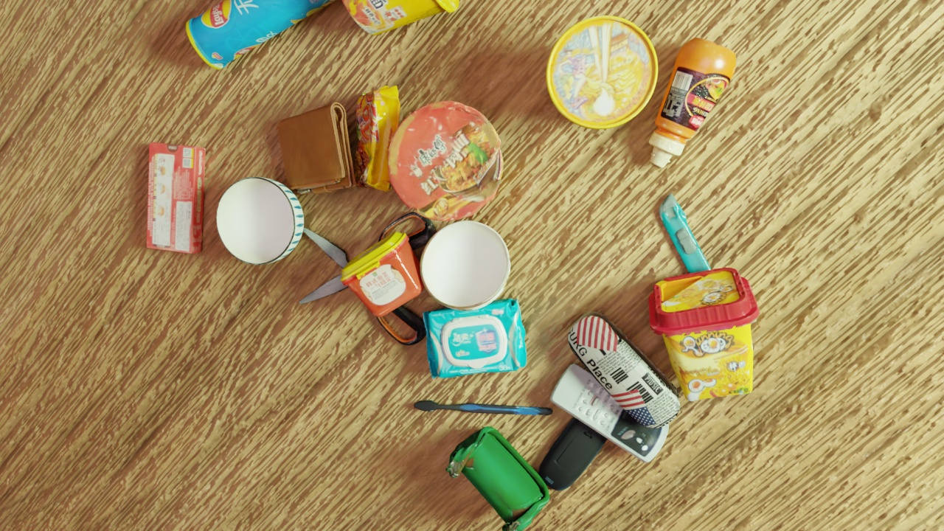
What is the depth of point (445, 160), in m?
0.777
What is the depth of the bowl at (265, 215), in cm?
92.0
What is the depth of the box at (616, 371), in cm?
82.5
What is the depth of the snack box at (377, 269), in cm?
86.3
